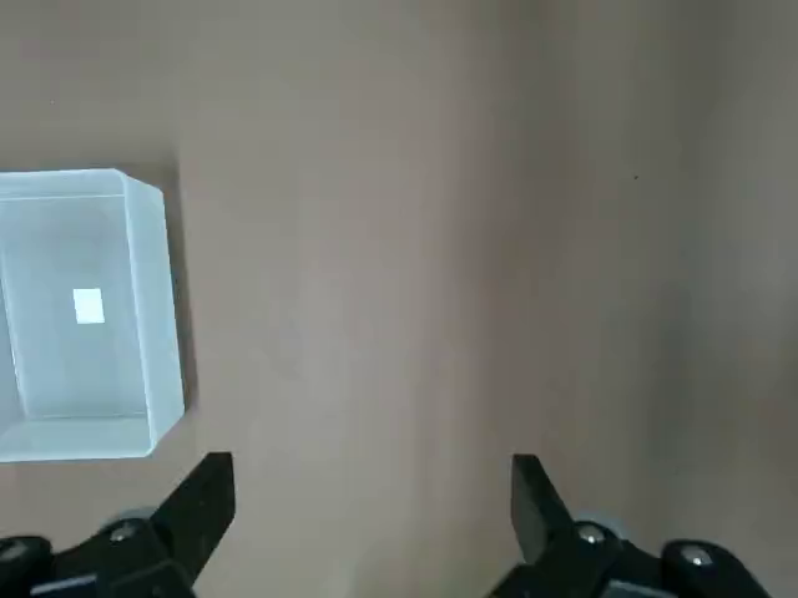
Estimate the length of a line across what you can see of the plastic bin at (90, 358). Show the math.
Actual span ~ 32.5 cm
Edge pixels: (83, 171), (93, 457)
Span in the image = sqrt((93 - 83)**2 + (457 - 171)**2) = 286 px
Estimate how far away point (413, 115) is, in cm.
59.4
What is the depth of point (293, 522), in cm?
66.8
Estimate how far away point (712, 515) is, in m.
0.66
